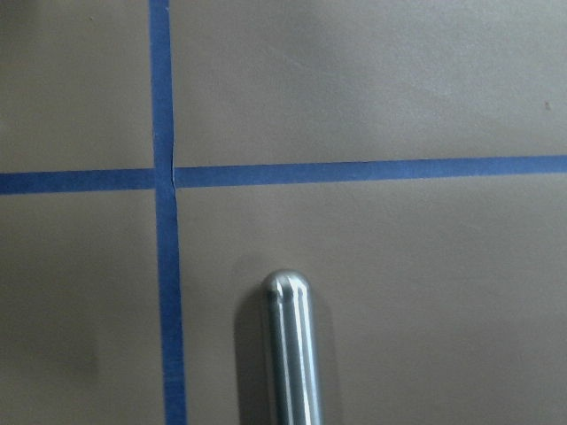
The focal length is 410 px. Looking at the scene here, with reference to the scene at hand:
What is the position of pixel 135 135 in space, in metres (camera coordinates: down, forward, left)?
(-0.038, 0.196, 0.071)

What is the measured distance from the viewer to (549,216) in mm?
221

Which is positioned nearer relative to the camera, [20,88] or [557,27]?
[20,88]

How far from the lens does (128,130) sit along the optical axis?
19.6 cm

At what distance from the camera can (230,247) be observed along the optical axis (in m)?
0.197

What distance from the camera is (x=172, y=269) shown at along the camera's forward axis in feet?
0.633

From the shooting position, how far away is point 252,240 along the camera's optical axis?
19.9cm

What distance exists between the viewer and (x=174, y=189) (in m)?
0.196

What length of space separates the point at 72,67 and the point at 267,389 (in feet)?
0.583

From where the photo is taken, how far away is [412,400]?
0.203 m

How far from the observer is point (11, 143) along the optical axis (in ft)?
0.618

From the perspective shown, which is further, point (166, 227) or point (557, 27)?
point (557, 27)

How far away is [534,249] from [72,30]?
25.8 centimetres

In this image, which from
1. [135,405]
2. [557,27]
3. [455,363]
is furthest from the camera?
[557,27]

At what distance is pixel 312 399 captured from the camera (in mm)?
180

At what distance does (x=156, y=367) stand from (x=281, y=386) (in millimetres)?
58

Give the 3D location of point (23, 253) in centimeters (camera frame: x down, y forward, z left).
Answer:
(1.7, 18.5, 11.7)

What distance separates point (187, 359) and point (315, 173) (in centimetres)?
10.8

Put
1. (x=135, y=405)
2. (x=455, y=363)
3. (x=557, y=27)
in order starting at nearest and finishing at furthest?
(x=135, y=405), (x=455, y=363), (x=557, y=27)

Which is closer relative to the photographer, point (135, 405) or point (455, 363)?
point (135, 405)

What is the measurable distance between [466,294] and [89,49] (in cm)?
22.2

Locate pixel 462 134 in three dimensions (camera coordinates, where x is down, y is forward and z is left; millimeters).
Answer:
(-43, 218, -94)

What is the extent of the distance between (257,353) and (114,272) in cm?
7.6
